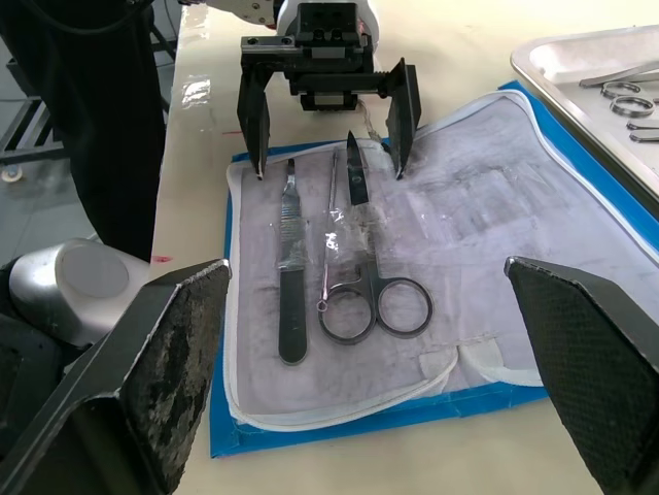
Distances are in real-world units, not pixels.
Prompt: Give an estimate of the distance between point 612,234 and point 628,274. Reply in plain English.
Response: The distance from point 612,234 to point 628,274 is 2.1 centimeters.

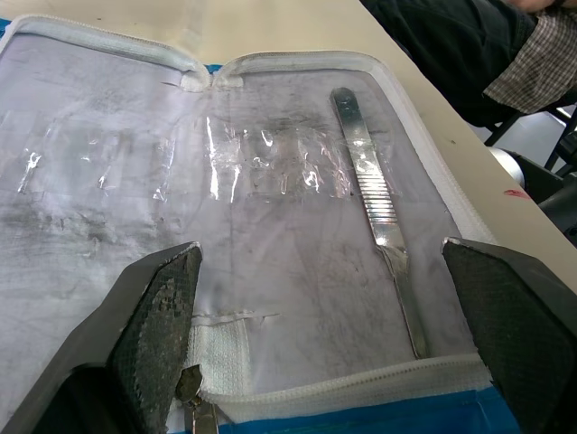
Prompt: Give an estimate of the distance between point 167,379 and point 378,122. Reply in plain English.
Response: The distance from point 167,379 to point 378,122 is 12.3 centimeters.

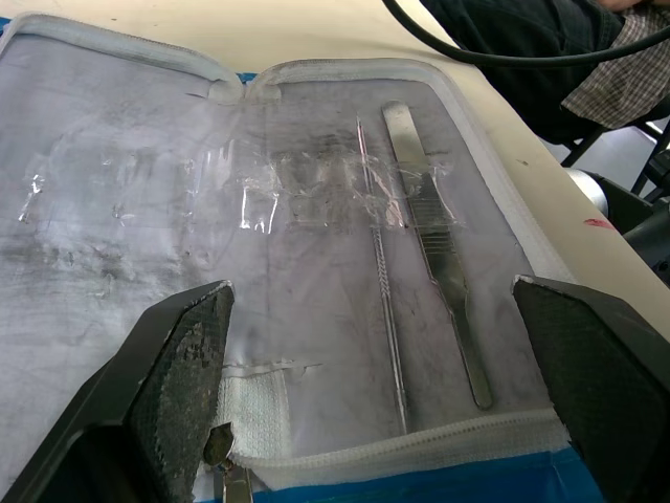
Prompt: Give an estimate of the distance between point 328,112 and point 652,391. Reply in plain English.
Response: The distance from point 328,112 to point 652,391 is 12.7 centimeters.

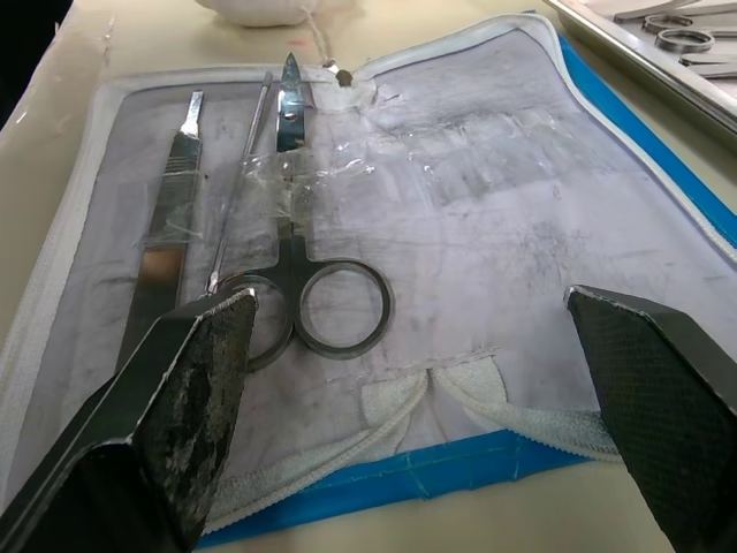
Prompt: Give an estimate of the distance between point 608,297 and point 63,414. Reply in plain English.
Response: The distance from point 608,297 to point 63,414 is 11.4 centimeters.

